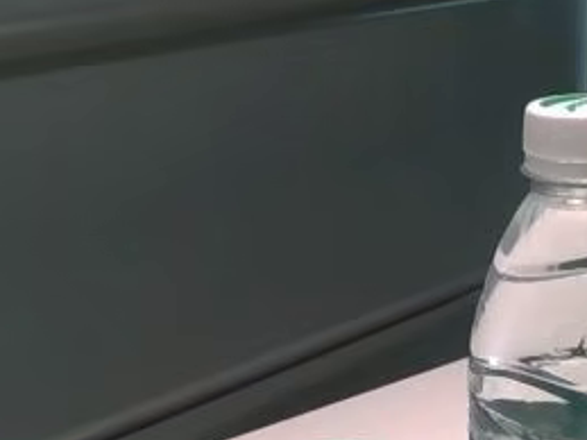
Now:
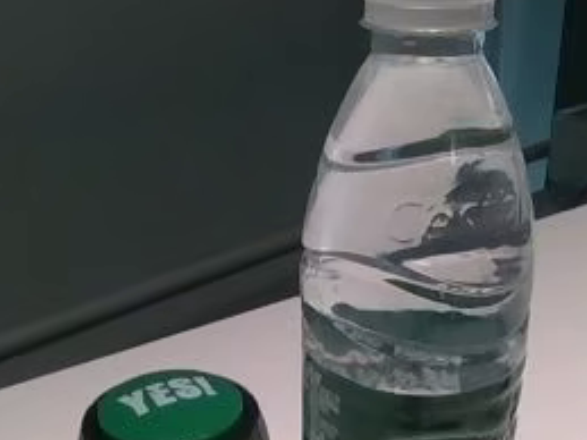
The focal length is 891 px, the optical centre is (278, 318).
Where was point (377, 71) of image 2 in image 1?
[536, 208]
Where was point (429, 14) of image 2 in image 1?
[582, 167]
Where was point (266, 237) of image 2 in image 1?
[398, 299]
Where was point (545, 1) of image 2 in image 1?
out of view
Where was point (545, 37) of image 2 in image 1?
out of view
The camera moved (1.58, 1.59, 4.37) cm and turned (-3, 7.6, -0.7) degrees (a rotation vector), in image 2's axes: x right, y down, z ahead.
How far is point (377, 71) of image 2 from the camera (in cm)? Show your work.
Match in image 1: (536, 208)
Lens distortion: small
Without the rotation = (536, 208) rotated by (3, -7.6, 0.7) degrees = (415, 167)
Disparity in y = 167 - 71 = 96 px
Pixels from centre = 167 - 318 = -151 px
Depth = (focal length · move down - pixels from centre · move ahead) / disparity = (891 · 1.59 - (-151) · 4.37) / 96 = (1416.69 - (-659.87)) / 96 = 2076.56 / 96 = 21.6 cm
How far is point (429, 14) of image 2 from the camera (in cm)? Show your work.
Match in image 1: (582, 167)
Lens distortion: small
Without the rotation = (582, 167) rotated by (3, -7.6, 0.7) degrees = (459, 128)
Disparity in y = 128 - 14 = 114 px
Pixels from centre = 128 - 318 = -190 px
Depth = (focal length · move down - pixels from centre · move ahead) / disparity = (891 · 1.59 - (-190) · 4.37) / 114 = (1416.69 - (-830.3)) / 114 = 2246.99 / 114 = 19.7 cm
